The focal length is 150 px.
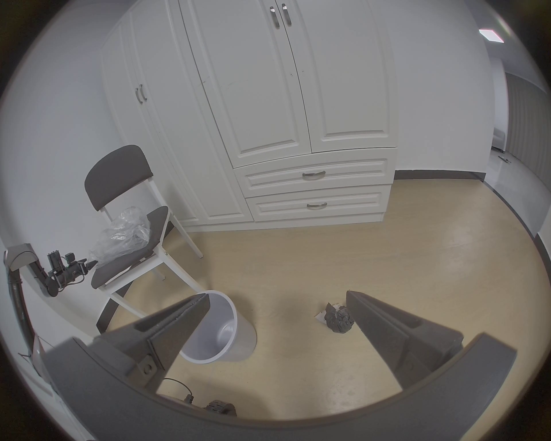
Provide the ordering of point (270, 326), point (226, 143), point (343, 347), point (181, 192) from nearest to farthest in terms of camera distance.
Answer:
1. point (343, 347)
2. point (270, 326)
3. point (226, 143)
4. point (181, 192)

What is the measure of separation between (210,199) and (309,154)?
25.60 inches

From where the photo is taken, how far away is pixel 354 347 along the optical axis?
1.250ft

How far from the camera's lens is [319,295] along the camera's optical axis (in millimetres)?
573

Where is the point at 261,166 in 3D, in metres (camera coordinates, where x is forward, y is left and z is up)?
(0.698, 0.068, 0.262)

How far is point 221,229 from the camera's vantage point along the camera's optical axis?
3.569 feet

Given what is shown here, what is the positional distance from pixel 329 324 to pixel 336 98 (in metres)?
0.799

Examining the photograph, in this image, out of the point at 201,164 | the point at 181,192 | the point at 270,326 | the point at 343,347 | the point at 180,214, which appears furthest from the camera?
the point at 180,214

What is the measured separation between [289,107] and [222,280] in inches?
34.76

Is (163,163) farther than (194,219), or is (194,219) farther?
(194,219)

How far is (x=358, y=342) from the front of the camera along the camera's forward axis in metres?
0.389

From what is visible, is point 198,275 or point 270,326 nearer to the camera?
point 270,326

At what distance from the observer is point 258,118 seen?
0.555m

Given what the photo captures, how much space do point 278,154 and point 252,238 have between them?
0.545m

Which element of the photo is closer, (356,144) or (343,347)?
(343,347)

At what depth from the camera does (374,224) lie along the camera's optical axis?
2.570ft

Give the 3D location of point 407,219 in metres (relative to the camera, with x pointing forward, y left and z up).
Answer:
(0.731, -0.816, 0.008)

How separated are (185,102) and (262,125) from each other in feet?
1.332

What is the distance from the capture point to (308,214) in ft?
2.760

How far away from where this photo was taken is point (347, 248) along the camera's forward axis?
28.23 inches

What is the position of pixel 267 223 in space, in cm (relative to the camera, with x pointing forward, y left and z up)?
(95.4, 5.3, -1.6)

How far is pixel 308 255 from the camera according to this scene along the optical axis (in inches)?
29.62

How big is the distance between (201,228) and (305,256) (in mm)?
841
